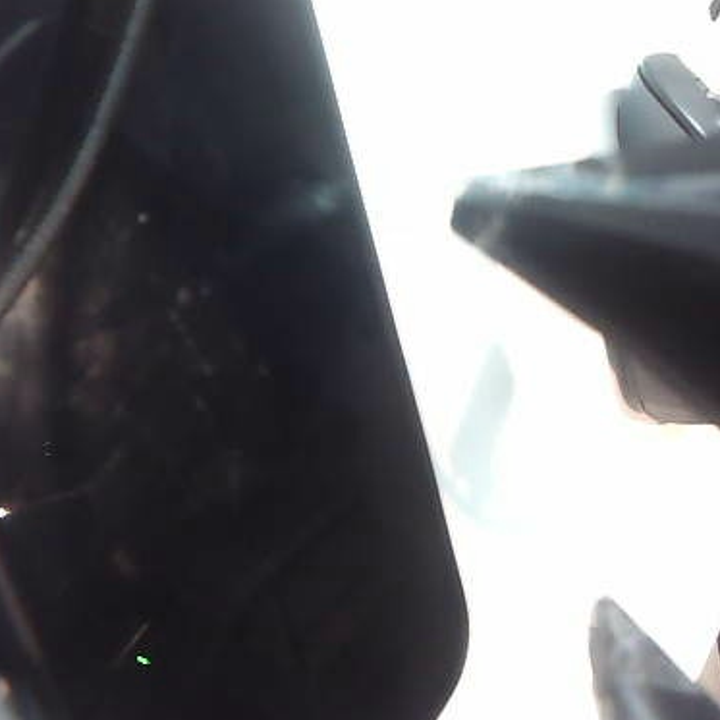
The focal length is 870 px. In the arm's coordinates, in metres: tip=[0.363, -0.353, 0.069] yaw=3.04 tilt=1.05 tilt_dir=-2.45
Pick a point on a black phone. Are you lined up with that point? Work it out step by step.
Black phone: at (172, 471)
Spot straight below the gripper: (113, 601)
Error right in the picture ≈ 0.007 m
Error up in the picture ≈ 0.016 m
Picture right, in the arm's axes = (cos(yaw), sin(yaw)) = (cos(3.04), sin(3.04)) = (-0.995, 0.101)
Picture up, in the arm's axes = (-sin(yaw), cos(yaw)) = (-0.101, -0.995)
Move = error right * picture right + error up * picture up = 0.007 * (-0.995, 0.101) + 0.016 * (-0.101, -0.995) = (-0.009, -0.015) m
Target = tip + move = (0.363, -0.353) + (-0.009, -0.015) = (0.354, -0.368) m
Length of the move = sqrt((-0.009)^2 + (-0.015)^2) = 0.017 m
Lined up (within 0.02 m)? 0.017 < 0.02, so yes
